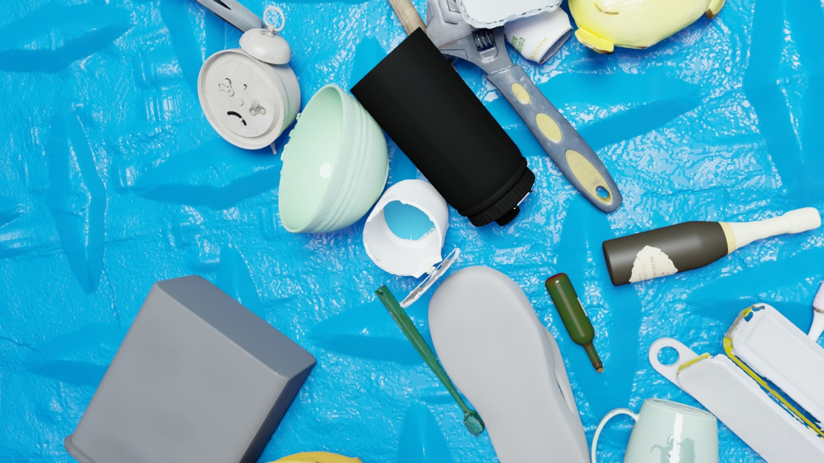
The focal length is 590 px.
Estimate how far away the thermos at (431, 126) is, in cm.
56.2
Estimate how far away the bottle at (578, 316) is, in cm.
59.3
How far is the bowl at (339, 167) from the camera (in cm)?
59.7
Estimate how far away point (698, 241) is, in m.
0.529
